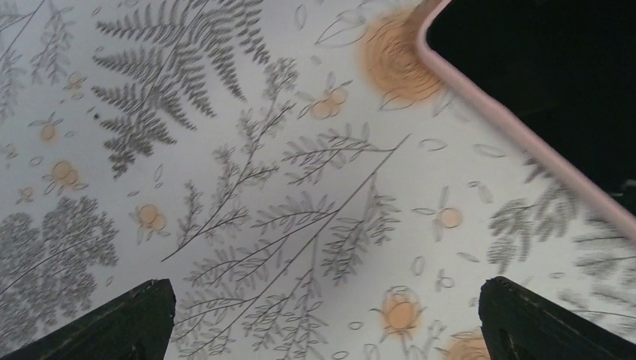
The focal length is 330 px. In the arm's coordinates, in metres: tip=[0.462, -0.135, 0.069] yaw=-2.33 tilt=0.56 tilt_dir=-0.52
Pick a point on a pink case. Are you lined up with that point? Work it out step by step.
Pink case: at (619, 217)
Spot straight below the gripper: (344, 266)
Gap right in the picture ≈ 0.115 m
Gap up in the picture ≈ 0.022 m
Picture right, in the arm's axes = (cos(yaw), sin(yaw)) = (cos(-2.33), sin(-2.33)) = (-0.688, -0.725)
Picture up, in the arm's axes = (-sin(yaw), cos(yaw)) = (0.725, -0.688)
Move = gap right · picture right + gap up · picture up = 0.115 · (-0.688, -0.725) + 0.022 · (0.725, -0.688) = (-0.063, -0.099) m
Goal = tip + move = (0.462, -0.135) + (-0.063, -0.099) = (0.399, -0.234) m
Distance to move = √((-0.063)² + (-0.099)²) = 0.117 m
Lined up (within 0.02 m)? 0.117 ≥ 0.02, so no
